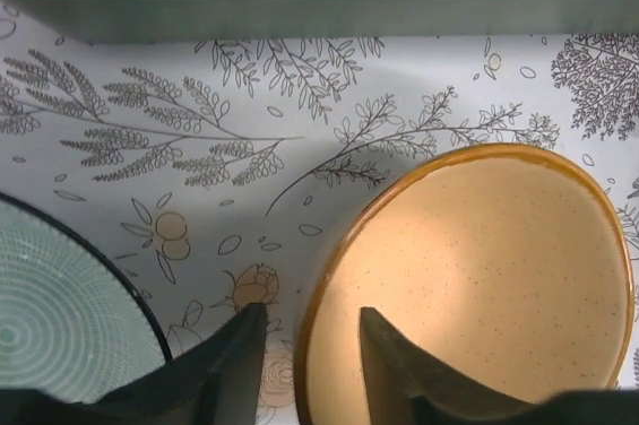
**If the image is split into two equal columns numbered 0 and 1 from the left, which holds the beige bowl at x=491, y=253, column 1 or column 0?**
Column 1

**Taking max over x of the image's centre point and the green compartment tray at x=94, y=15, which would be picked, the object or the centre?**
The centre

